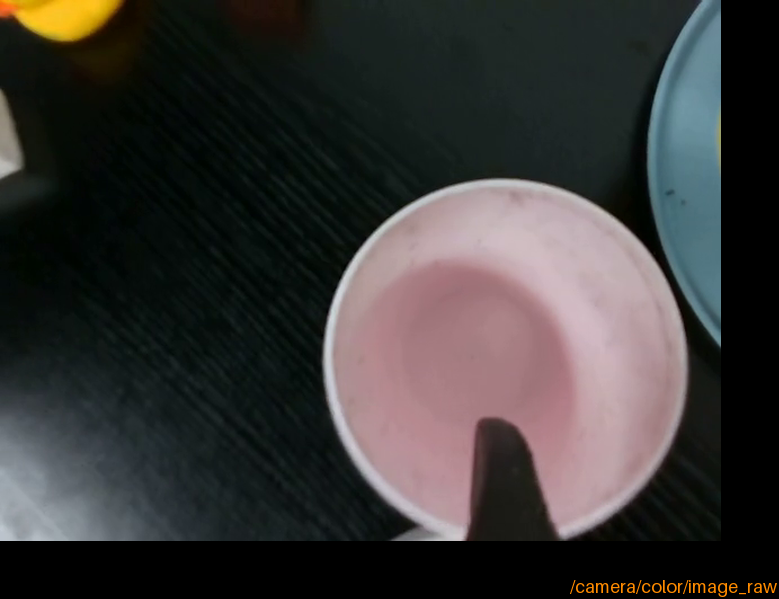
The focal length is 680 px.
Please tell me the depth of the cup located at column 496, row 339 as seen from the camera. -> approximately 256 mm
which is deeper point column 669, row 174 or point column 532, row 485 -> point column 669, row 174
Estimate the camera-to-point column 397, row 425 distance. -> approximately 247 mm
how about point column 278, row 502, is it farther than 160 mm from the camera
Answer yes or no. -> yes
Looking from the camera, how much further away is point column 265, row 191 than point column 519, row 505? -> approximately 186 mm
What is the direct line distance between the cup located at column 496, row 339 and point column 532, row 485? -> approximately 167 mm
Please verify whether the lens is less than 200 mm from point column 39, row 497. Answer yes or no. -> no
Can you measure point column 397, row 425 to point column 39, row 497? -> approximately 140 mm
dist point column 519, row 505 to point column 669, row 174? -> approximately 215 mm
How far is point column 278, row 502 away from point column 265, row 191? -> approximately 120 mm
